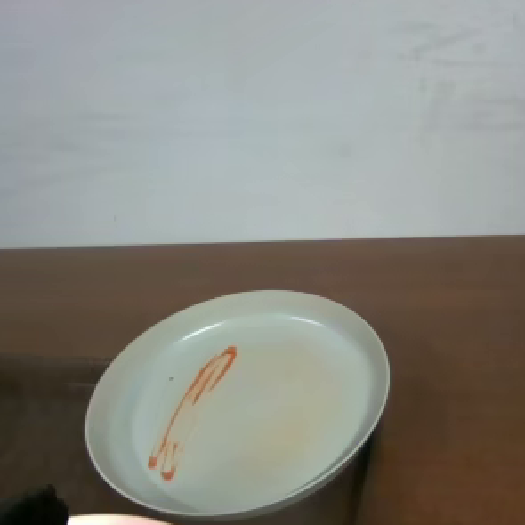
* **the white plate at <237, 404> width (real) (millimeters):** 190
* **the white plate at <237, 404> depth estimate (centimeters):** 38.4
